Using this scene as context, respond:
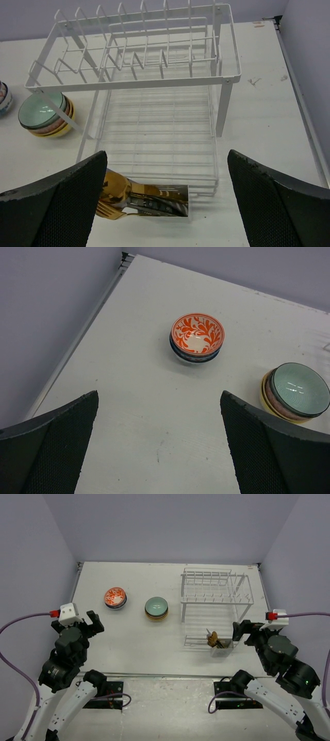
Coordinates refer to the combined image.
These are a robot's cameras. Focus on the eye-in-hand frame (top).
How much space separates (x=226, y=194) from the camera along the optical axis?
42.0cm

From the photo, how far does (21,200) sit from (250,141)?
0.471m

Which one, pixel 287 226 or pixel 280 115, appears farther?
pixel 280 115

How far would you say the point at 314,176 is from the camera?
1.368ft

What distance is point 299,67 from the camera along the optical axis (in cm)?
56.6

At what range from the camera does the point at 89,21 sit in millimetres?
367

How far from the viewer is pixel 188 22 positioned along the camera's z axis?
70.8cm

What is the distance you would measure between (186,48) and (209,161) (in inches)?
14.74

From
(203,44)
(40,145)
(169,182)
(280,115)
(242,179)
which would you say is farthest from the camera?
(203,44)

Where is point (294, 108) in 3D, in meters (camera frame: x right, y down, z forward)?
(0.309, -0.046, 0.497)

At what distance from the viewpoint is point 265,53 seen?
59.2cm

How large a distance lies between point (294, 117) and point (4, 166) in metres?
0.739

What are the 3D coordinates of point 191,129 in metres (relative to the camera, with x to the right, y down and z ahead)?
(0.057, 0.007, 0.502)

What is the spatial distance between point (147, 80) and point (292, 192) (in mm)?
223

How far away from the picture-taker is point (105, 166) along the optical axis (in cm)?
14.5

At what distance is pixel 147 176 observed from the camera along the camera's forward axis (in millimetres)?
459

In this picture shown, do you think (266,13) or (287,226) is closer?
(287,226)

